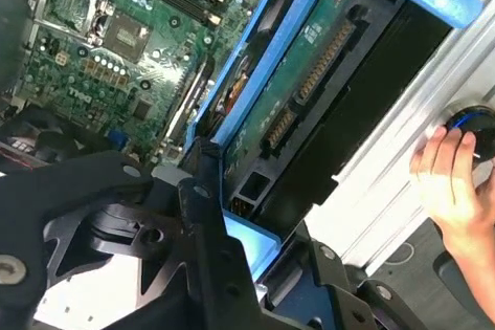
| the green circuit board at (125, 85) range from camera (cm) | 46.3 |
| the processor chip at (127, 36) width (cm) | 4.2 |
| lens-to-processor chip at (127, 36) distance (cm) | 43.4 |
